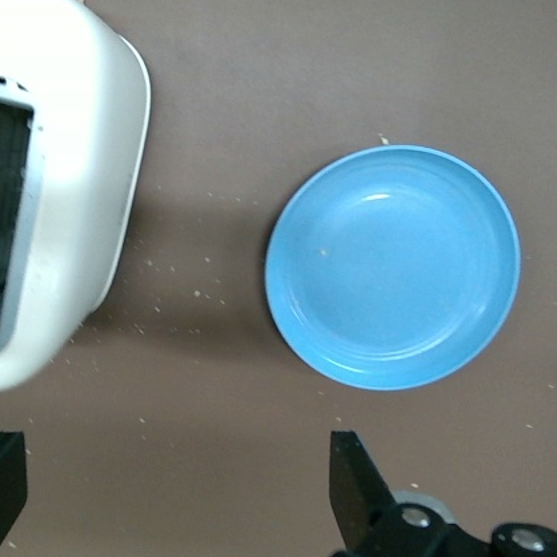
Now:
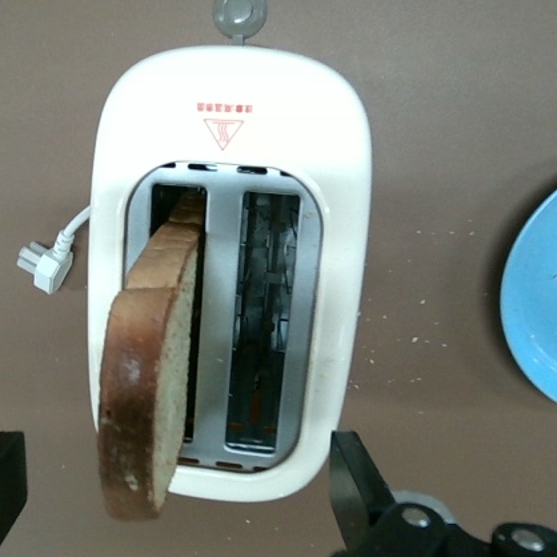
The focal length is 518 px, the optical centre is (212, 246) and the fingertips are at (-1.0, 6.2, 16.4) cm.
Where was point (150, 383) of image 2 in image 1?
out of view
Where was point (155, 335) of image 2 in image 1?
out of view
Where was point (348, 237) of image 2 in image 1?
[76, 157]
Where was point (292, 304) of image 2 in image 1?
[20, 208]
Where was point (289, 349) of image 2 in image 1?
[14, 250]
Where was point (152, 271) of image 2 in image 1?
out of view
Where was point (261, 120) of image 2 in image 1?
[2, 33]
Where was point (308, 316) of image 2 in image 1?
[31, 220]
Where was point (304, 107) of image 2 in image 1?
[41, 29]
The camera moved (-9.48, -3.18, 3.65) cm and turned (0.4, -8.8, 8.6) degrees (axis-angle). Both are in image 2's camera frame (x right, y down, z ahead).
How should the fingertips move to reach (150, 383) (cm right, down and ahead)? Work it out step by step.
Match in image 1: out of view, so can't triangulate
Estimated depth ≈ 16.8 cm
Right of the camera = (x - centre x) × depth / focal length = (150 - 212) × 16.8 / 518 = -2.0 cm
Down from the camera = (y - centre y) × depth / focal length = (383 - 246) × 16.8 / 518 = 4.4 cm
From the fingertips = (right, down, depth) - fingertips = (-2.0, 4.4, 16.8) - (-1.0, 6.2, 16.4) = (-1.0, -1.8, 0.4) cm
If I closed now, would that point be between the fingertips? maybe
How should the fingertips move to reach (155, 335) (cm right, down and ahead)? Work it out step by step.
Match in image 1: out of view, so can't triangulate
Estimated depth ≈ 17.1 cm
Right of the camera = (x - centre x) × depth / focal length = (155 - 212) × 17.1 / 518 = -1.9 cm
Down from the camera = (y - centre y) × depth / focal length = (335 - 246) × 17.1 / 518 = 2.9 cm
From the fingertips = (right, down, depth) - fingertips = (-1.9, 2.9, 17.1) - (-1.0, 6.2, 16.4) = (-0.9, -3.3, 0.7) cm
If I closed now, would that point be between the fingertips? no
